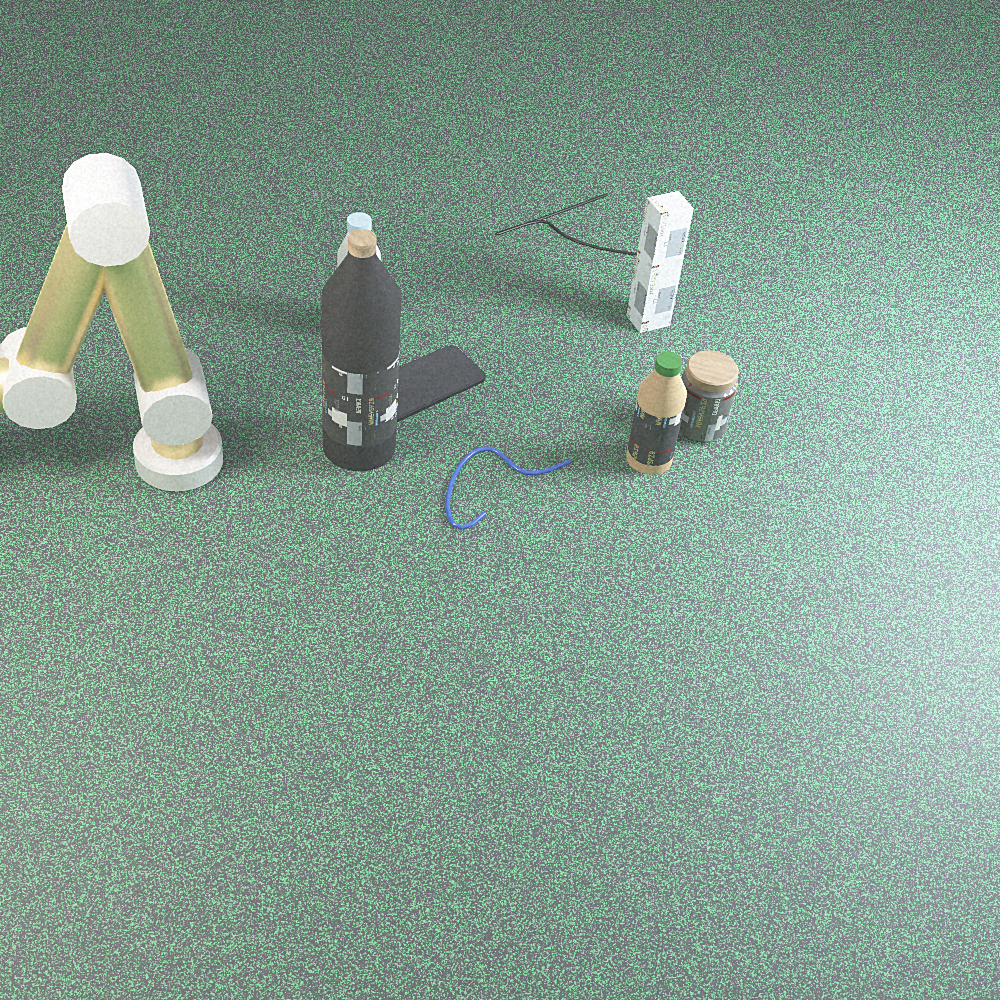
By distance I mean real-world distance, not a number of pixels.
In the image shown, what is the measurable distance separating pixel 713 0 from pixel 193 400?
142.6 centimetres

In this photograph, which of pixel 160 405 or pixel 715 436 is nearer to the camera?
pixel 160 405

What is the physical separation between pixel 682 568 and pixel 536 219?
2.176 ft

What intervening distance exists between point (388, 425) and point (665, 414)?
1.061 ft

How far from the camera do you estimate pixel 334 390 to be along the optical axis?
1776mm

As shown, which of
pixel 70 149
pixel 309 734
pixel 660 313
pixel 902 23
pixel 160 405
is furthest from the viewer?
pixel 902 23

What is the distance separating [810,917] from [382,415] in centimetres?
72.9

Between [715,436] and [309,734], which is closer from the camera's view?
[309,734]

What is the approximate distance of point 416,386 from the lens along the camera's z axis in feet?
6.418

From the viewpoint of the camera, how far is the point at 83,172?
155.1cm

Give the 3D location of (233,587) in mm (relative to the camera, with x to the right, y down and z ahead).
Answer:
(-294, 96, 1721)

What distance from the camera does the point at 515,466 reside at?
1.876 meters

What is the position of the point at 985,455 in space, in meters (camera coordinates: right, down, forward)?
(0.609, -0.056, 1.960)

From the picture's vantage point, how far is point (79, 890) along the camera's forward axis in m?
1.456

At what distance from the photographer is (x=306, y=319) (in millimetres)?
2041

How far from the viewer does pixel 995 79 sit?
8.510ft

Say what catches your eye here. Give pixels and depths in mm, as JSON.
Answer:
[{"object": "jar", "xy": [708, 395], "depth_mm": 1877}]

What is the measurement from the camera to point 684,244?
1989 mm
